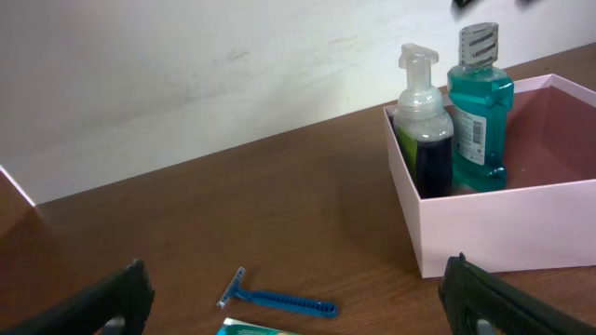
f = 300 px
I want to know how far the spot at (342, 159) is from the camera. Answer in centimeters. It's roughly 48.4 centimeters from the lens.
How far from the camera would you say the spot at (266, 316) is in centimeters? I'd estimate 28.1 centimeters.
Give me the depth of the spot at (86, 152). Answer in centimeters. Around 61.2 centimeters.
How far away does the spot at (169, 203) sit from the point where this was shot in centimeters? 50.8 centimeters from the camera.
Find the depth of the spot at (532, 259). Answer in centimeters. The spot at (532, 259) sits about 23.8 centimeters away.
Give me the range from the camera to the spot at (389, 272). Answer in centimeters. It's about 28.8 centimeters away.
I need the actual distance from the spot at (173, 318) to the spot at (532, 259), not the on-screen one. Answer in centimeters. 33.1 centimeters or so.
How far does the camera sit from the spot at (173, 318) in centimeters? The spot at (173, 318) sits about 30.6 centimeters away.
